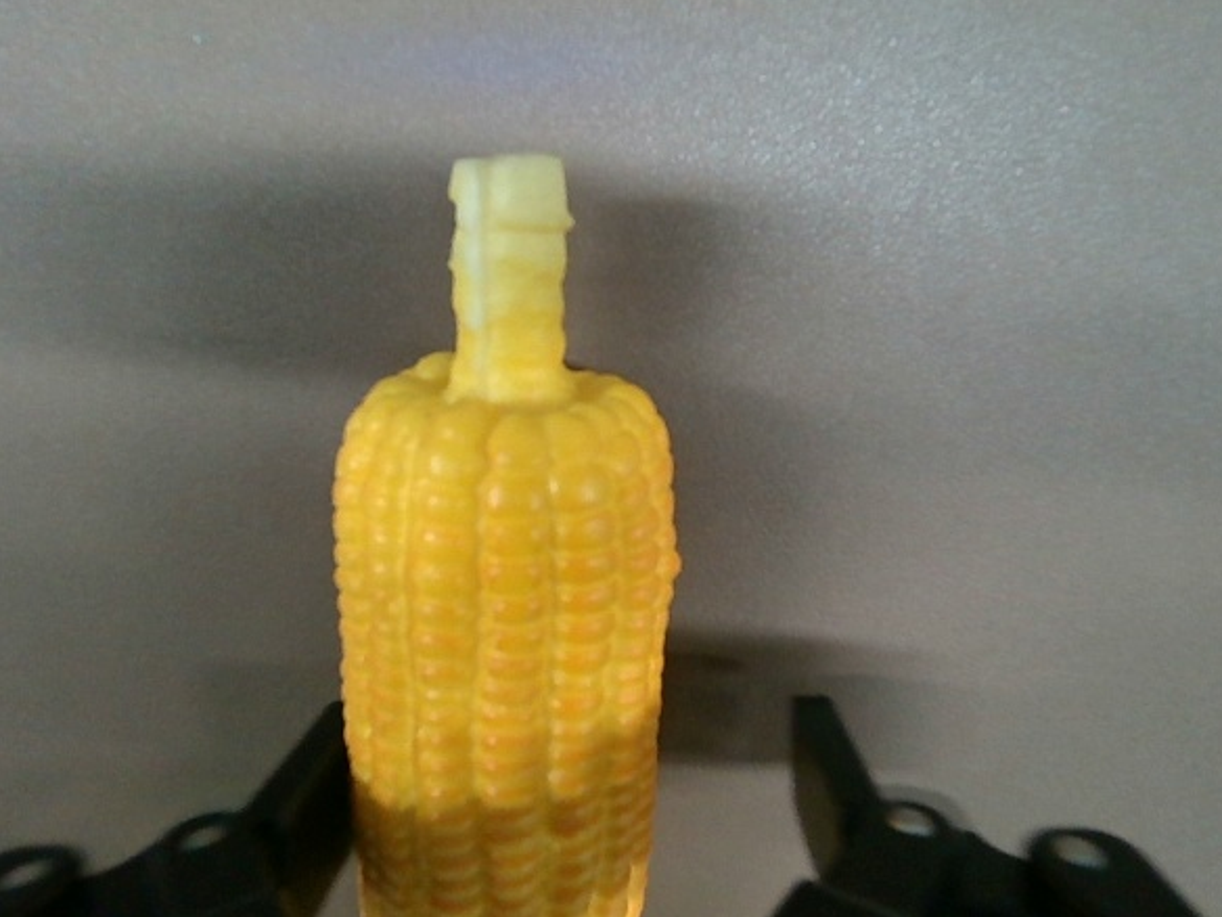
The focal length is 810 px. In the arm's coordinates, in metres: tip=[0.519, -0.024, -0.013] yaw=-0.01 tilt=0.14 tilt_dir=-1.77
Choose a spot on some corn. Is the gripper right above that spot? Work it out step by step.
Corn: pixel (503, 589)
Where the gripper would land: (583, 716)
Gap right in the picture ≈ -0.005 m
Gap up in the picture ≈ 0.054 m
Picture right, in the arm's axes = (cos(yaw), sin(yaw)) = (cos(-0.01), sin(-0.01)) = (1.000, -0.010)
Picture up, in the arm's axes = (-sin(yaw), cos(yaw)) = (0.010, 1.000)
Move = gap right * picture right + gap up * picture up = -0.005 * (1.000, -0.010) + 0.054 * (0.010, 1.000) = (-0.004, 0.054) m
Goal = tip + move = (0.519, -0.024) + (-0.004, 0.054) = (0.515, 0.030) m
Length of the move = sqrt((-0.004)^2 + 0.054^2) = 0.054 m
Lined up (within 0.02 m)? 0.054 >= 0.02, so no
